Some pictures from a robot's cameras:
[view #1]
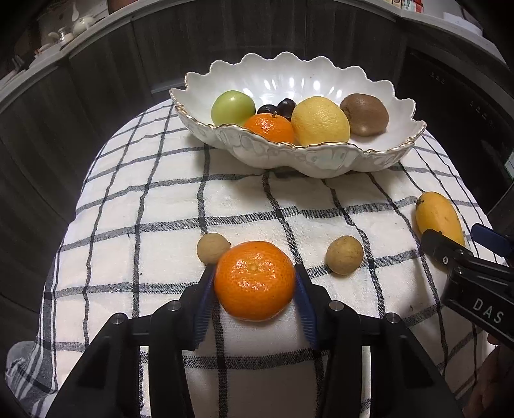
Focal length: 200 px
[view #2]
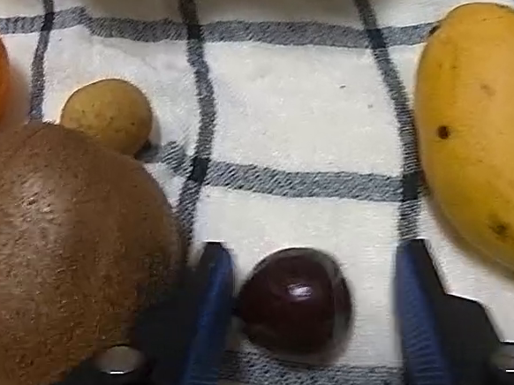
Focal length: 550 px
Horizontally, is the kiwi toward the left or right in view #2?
Left
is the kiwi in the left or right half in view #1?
Right
